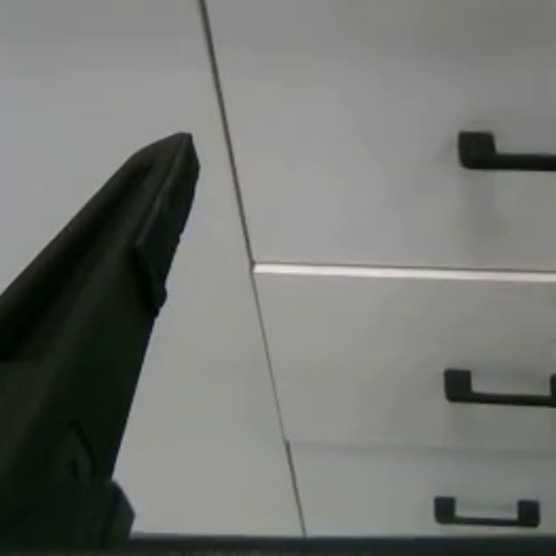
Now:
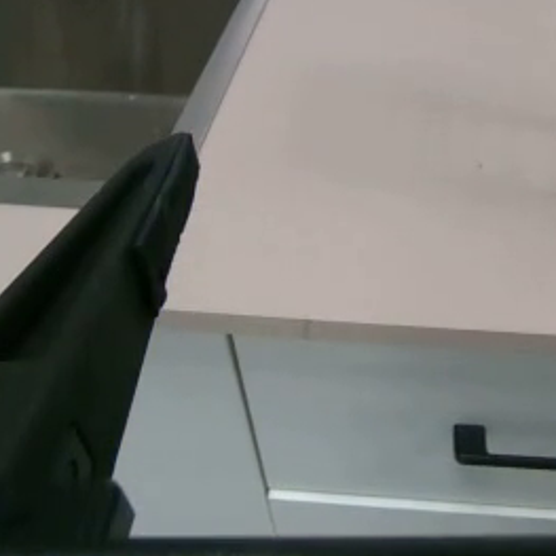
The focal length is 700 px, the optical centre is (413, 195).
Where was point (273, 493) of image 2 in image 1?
[255, 256]
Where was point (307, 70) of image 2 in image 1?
out of view
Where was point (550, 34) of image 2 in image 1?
out of view
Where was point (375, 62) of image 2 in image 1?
out of view
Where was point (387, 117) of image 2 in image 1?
out of view
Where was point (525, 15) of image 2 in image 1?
out of view
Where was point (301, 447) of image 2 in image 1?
[283, 167]
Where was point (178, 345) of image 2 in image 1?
out of view
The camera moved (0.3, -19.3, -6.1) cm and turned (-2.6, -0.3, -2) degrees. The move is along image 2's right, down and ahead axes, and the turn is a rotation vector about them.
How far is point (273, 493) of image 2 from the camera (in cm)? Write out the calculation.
In image 1: (255, 256)
Lens distortion: small
With the camera's turn undone = (255, 256) rotated by (2.6, 0.3, 2) degrees = (258, 219)
Disparity in y = 219 - 493 = -274 px
Pixels from centre = 219 - 195 = 24 px
Depth = (focal length × move down - pixels from centre × move ahead) / disparity = (700 × (-19.3) - 24 × (-6.1)) / (-274) = (-13510 - (-146.4)) / (-274) = -13363.6 / (-274) = 48.8 cm
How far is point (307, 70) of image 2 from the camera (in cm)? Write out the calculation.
In image 1: out of view, so can't triangulate
Estimated depth ≈ 48.6 cm
